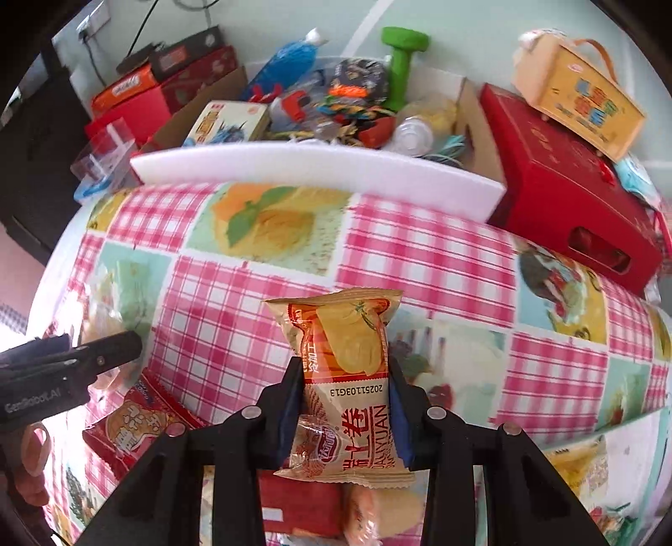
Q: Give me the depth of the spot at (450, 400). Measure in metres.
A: 0.141
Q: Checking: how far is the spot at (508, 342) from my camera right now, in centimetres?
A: 14.6
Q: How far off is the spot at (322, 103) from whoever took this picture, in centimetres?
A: 27.8
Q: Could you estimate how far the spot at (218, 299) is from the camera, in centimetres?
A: 16.3
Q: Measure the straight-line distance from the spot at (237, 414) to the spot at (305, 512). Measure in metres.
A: 0.081
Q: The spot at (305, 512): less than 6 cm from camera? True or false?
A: false
